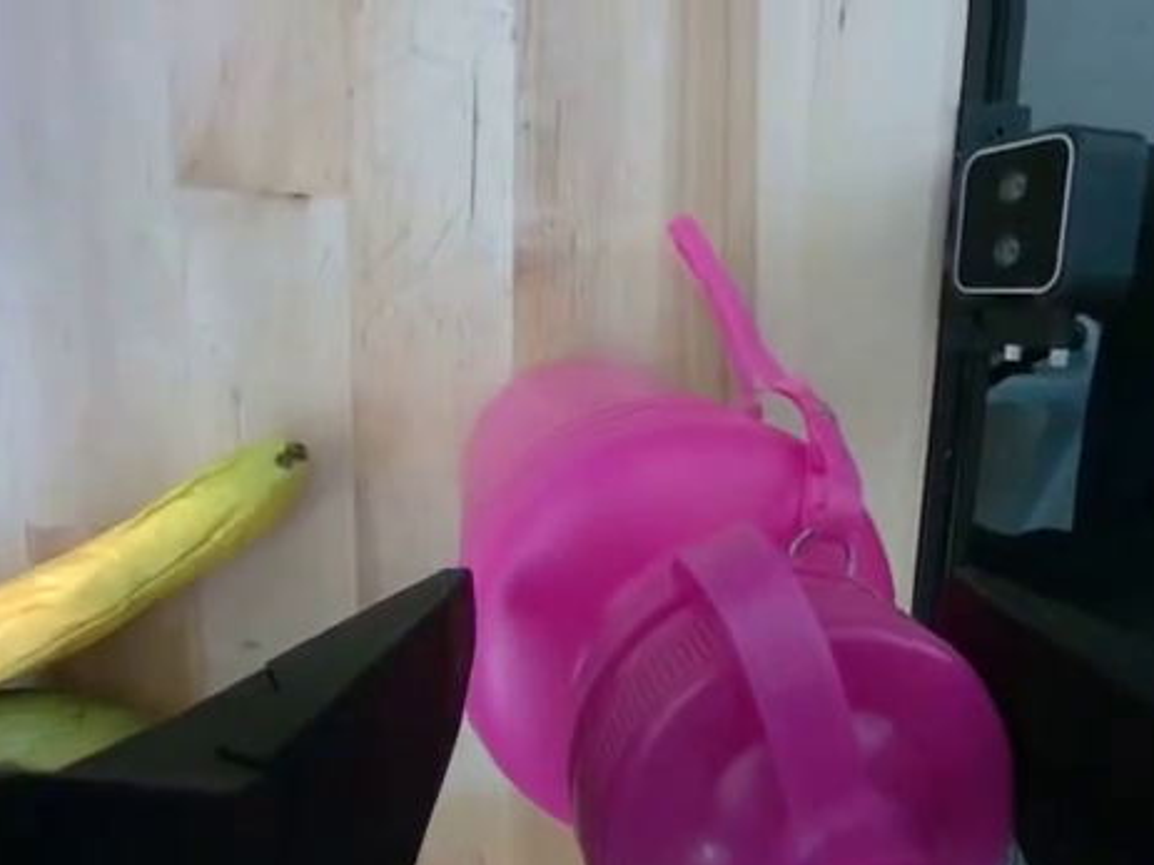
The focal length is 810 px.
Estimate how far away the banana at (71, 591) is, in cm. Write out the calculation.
Physical size ~ 2.4 cm
Endpoints: (55, 556), (94, 642)
Apparent size = sqrt((94 - 55)**2 + (642 - 556)**2) = 94 px
Distance from the camera = focal length * physical size / apparent size = 810 * 2.4 / 94 = 20.7 cm
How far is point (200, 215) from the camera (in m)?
0.216
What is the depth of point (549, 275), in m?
0.239
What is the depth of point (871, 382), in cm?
26.7
